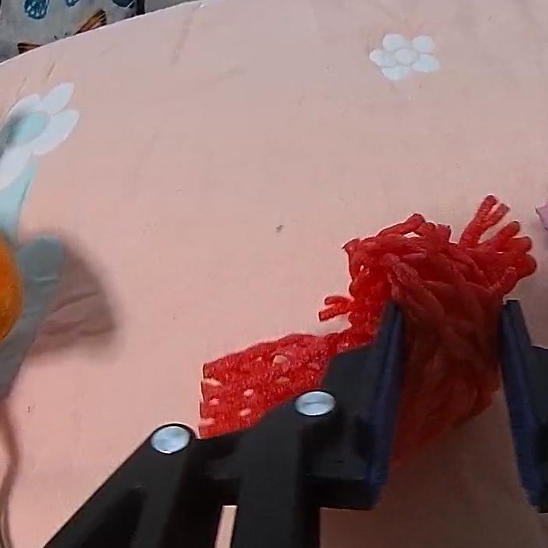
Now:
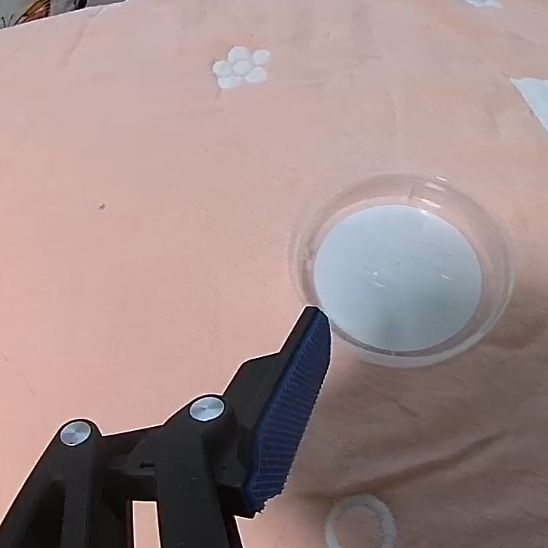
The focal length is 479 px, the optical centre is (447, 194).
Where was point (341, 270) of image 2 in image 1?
out of view
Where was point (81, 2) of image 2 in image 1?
[139, 14]
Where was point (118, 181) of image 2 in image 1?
[296, 192]
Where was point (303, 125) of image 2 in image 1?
[509, 116]
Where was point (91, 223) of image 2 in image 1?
[273, 248]
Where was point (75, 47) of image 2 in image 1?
[184, 43]
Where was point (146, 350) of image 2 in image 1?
hidden
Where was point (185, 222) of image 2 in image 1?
hidden
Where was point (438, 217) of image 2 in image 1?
out of view
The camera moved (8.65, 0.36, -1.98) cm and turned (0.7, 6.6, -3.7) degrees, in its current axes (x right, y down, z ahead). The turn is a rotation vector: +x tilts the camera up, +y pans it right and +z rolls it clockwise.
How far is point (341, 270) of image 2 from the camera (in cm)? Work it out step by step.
In image 1: out of view, so can't triangulate
Estimated depth ≈ 20.2 cm
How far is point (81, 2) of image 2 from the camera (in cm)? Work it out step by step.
In image 1: (139, 14)
Lens distortion: too large to triangulate
Estimated depth ≈ 76.1 cm
